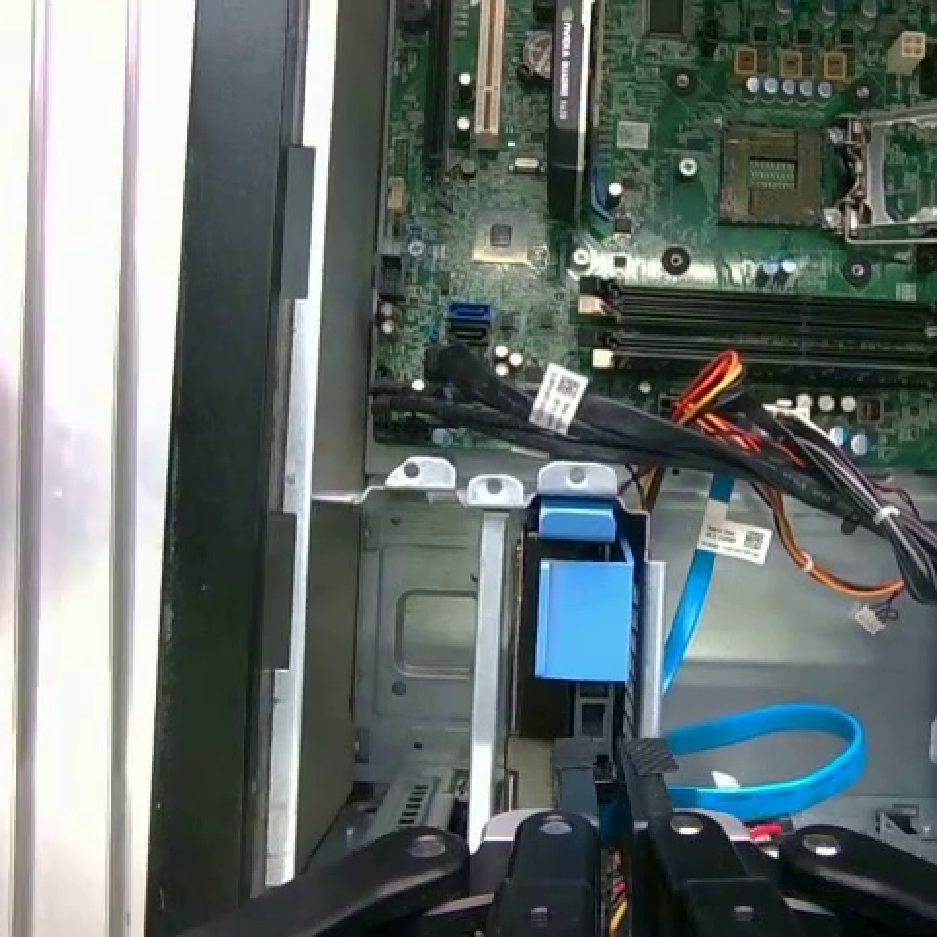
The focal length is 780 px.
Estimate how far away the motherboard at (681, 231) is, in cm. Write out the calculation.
Physical size ≈ 22.1 cm
Edge pixels: (380, 227), (929, 235)
Size in the image = √((929 - 380)² + (235 - 227)²) = 549 px
Distance from the camera = focal length × physical size / size in the image = 780 × 22.1 / 549 = 31.4 cm
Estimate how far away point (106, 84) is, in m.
0.33
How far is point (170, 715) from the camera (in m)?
0.15
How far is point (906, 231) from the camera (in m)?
0.31
